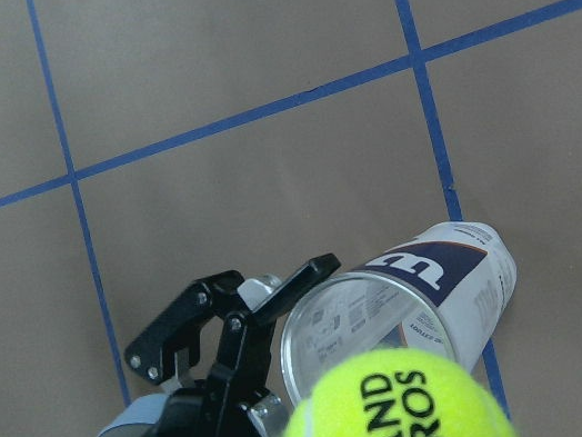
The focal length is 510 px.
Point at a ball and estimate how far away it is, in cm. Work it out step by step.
Pixel: (404, 409)
Edges: (299, 403), (497, 403)
Size in the image = 497 - 299 = 198 px
Actual size ~ 5.2 cm
Depth = focal length * actual size / size in the image = 510 * 5.2 / 198 = 13.4 cm
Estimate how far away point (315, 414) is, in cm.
12.5
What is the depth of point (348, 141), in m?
0.419
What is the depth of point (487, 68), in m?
0.371
